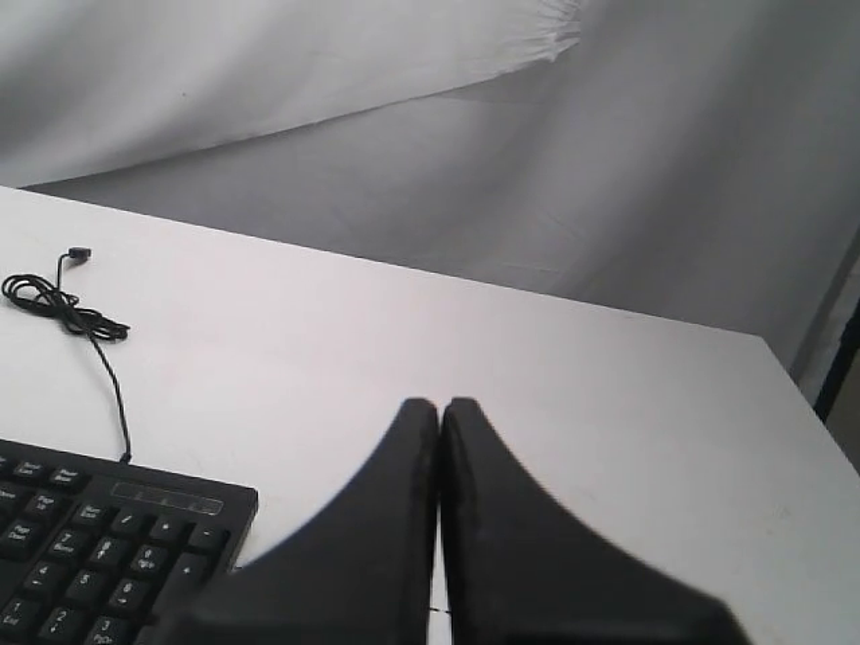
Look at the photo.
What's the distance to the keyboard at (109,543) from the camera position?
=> Estimated at 311 millimeters.
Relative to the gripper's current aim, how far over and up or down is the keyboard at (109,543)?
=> Correction is 149 millimeters left and 143 millimeters down.
